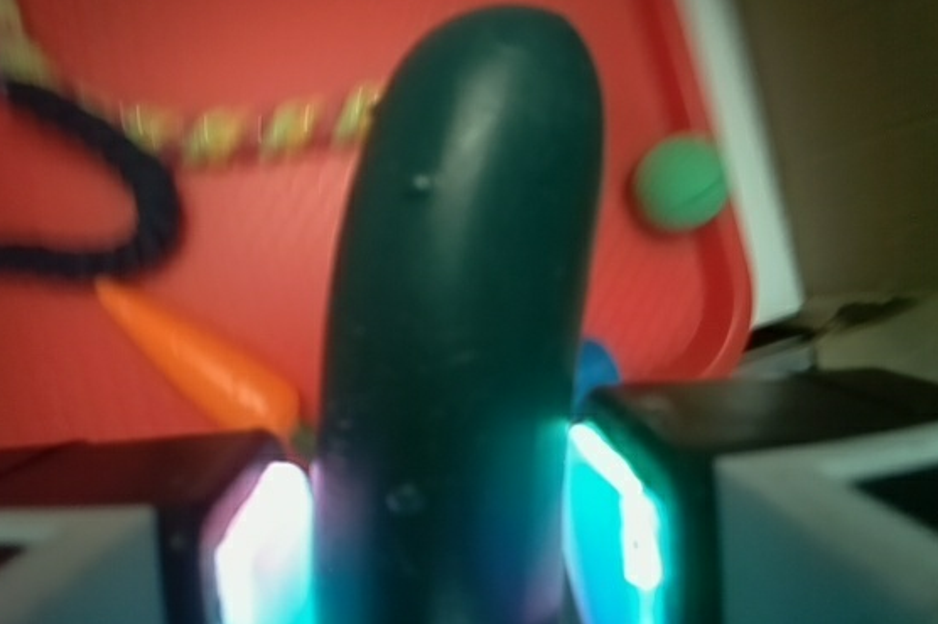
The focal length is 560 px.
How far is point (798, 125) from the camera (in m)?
0.276
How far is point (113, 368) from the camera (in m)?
0.228
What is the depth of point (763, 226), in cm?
28.8
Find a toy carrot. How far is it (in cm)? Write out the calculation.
Position in the image: (235, 390)
Opposite edges: (99, 299), (296, 430)
Apparent size = √((296 - 99)² + (430 - 299)²) = 237 px
Actual size ≈ 9.7 cm
Distance from the camera = focal length × actual size / apparent size = 560 × 9.7 / 237 = 22.9 cm
